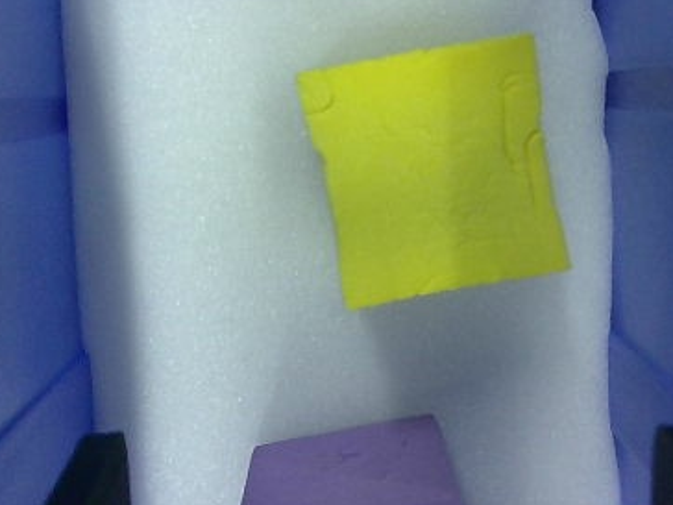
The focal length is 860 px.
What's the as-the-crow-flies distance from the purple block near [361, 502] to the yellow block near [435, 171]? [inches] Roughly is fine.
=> 4 inches.
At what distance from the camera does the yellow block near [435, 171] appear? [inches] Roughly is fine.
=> 8 inches.
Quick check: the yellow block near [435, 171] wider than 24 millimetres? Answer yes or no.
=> Yes.
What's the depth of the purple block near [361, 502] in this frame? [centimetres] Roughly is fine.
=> 23 centimetres.
